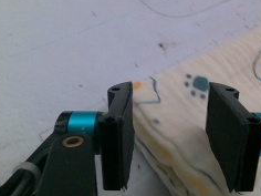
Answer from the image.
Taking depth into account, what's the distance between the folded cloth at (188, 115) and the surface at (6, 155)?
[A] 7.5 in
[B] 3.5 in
B
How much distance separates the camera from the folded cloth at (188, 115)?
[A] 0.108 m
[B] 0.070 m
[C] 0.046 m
A
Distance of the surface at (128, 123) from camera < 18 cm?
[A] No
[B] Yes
B
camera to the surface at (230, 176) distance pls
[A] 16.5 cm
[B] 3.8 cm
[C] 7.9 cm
C
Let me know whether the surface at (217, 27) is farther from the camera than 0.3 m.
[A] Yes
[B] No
B
